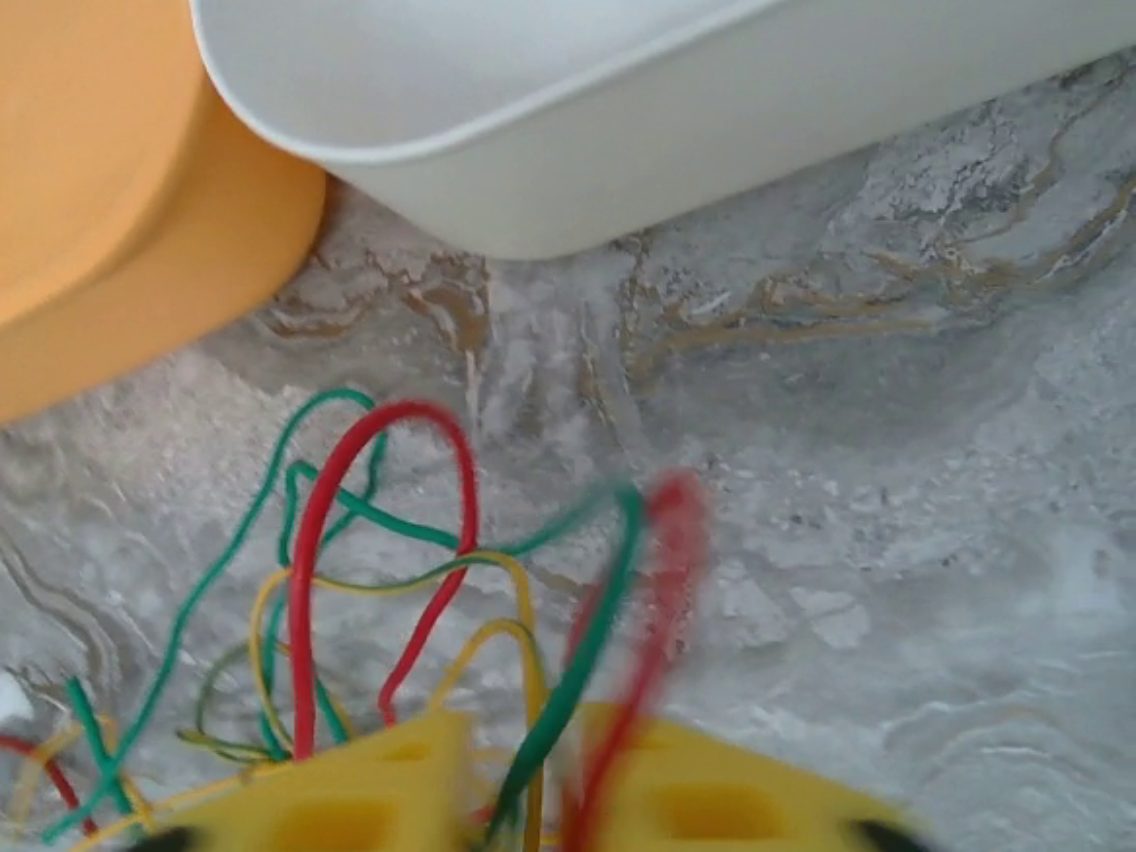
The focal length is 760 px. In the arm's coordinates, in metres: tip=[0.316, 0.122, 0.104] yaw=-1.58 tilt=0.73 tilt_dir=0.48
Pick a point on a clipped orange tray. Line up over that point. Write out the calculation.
Clipped orange tray: at (151, 234)
Going straight down, the gripper lands at: (672, 673)
Offset right in the picture ≈ -0.090 m
Offset up in the picture ≈ 0.094 m
Picture right, in the arm's axes = (cos(yaw), sin(yaw)) = (cos(-1.58), sin(-1.58)) = (-0.009, -1.000)
Picture up, in the arm's axes = (-sin(yaw), cos(yaw)) = (1.000, -0.009)
Move = offset right * picture right + offset up * picture up = -0.090 * (-0.009, -1.000) + 0.094 * (1.000, -0.009) = (0.095, 0.089) m
Target = tip + move = (0.316, 0.122) + (0.095, 0.089) = (0.411, 0.211) m
Distance to move = sqrt(0.095^2 + 0.089^2) = 0.130 m
Lined up already (within 0.02 m)? 0.130 >= 0.02, so no
